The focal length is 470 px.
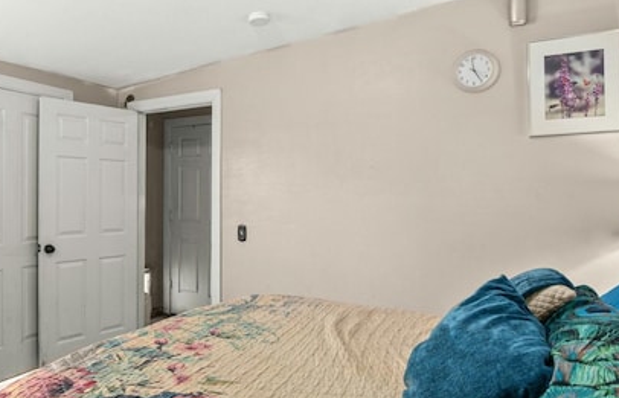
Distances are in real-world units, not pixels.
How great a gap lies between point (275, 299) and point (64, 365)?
3.81 feet

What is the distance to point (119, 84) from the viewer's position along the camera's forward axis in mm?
3648

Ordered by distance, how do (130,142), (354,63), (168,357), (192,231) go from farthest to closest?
(192,231), (130,142), (354,63), (168,357)

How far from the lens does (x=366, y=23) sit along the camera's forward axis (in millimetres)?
2967

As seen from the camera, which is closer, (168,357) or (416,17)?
(168,357)

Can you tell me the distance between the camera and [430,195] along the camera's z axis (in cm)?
284

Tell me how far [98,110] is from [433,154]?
7.86ft

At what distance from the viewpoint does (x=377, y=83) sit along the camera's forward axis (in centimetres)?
296

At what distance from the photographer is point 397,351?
5.57ft

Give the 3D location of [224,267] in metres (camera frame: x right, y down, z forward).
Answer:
(-0.63, 0.50, 3.40)

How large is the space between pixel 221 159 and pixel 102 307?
1453 millimetres

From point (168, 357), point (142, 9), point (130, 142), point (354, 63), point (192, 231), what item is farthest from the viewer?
point (192, 231)

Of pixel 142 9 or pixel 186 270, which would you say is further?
pixel 186 270

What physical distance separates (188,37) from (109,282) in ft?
6.36

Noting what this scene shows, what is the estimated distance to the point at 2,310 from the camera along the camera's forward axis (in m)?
2.86

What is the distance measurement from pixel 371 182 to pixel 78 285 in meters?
2.20

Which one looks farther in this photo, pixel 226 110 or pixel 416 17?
pixel 226 110

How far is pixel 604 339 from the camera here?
3.17ft

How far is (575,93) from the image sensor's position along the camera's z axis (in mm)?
2543

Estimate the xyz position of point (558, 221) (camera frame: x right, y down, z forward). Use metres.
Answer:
(1.25, 0.11, 2.60)

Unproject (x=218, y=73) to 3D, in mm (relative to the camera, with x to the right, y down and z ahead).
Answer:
(-676, -923, 3388)

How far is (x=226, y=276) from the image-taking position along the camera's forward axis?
134 inches

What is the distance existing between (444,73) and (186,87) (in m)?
1.83
